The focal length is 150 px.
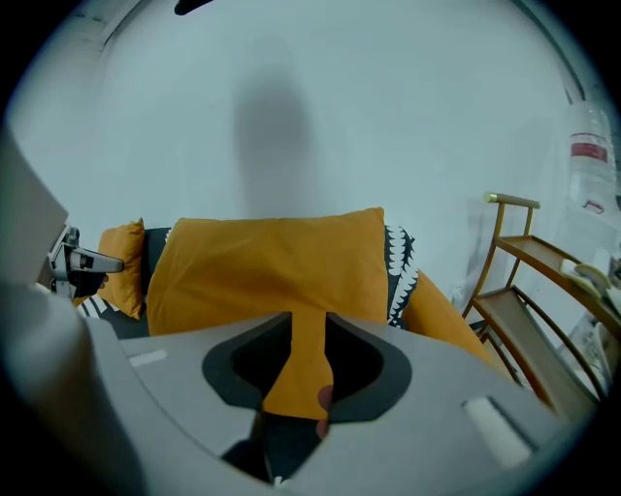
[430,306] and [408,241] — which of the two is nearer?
[430,306]

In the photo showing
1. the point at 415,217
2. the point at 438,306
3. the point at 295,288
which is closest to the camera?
the point at 295,288

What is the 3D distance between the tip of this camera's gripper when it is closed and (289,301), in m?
0.100

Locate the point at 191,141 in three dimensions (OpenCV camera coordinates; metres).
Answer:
(-0.371, -0.313, 0.324)

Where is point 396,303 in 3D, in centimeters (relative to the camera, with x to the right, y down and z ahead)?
(20.7, 14.9, 31.5)

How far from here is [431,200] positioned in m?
0.329

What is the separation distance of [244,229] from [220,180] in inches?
8.90

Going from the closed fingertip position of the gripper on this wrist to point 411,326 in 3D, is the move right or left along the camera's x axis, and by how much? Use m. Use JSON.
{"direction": "right", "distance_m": 0.219}

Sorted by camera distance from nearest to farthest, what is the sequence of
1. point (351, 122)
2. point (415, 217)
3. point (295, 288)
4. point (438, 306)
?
1. point (295, 288)
2. point (438, 306)
3. point (351, 122)
4. point (415, 217)

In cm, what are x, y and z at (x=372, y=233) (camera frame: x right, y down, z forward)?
(10.4, -1.5, 24.1)

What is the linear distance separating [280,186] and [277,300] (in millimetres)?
281

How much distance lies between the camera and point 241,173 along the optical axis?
0.355m

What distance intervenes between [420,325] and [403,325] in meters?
0.057

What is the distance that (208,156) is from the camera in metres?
0.340

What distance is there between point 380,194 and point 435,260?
0.291 metres

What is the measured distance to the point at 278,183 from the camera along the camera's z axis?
1.173 ft

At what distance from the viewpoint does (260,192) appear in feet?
1.214

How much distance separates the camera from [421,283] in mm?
300

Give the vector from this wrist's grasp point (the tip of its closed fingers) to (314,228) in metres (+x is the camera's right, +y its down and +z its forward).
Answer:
(0.013, -0.078, 0.143)

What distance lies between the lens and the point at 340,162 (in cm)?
32.5

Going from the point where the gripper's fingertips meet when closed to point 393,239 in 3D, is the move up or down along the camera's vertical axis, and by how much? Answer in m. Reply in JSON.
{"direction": "up", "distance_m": 0.060}

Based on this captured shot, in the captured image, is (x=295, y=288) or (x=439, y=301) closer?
(x=295, y=288)

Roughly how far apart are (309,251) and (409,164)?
0.339m

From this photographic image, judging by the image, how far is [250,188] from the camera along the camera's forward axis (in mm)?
368

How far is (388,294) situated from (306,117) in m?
0.476

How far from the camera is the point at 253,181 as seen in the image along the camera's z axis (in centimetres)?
36.0

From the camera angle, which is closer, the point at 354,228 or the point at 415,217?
the point at 354,228
